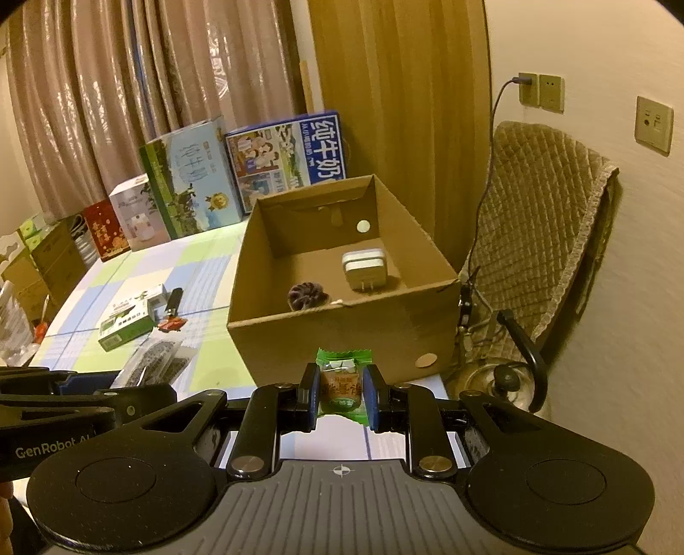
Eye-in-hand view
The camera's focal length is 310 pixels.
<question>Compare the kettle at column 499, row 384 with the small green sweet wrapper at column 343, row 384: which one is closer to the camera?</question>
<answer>I'd say the small green sweet wrapper.</answer>
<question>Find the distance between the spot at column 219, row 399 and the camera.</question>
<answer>3.4 in.</answer>
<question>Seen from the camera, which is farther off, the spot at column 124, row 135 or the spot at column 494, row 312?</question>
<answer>I'd go with the spot at column 124, row 135.</answer>
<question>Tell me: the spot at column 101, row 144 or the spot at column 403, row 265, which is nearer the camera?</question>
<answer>The spot at column 403, row 265 sits closer.</answer>
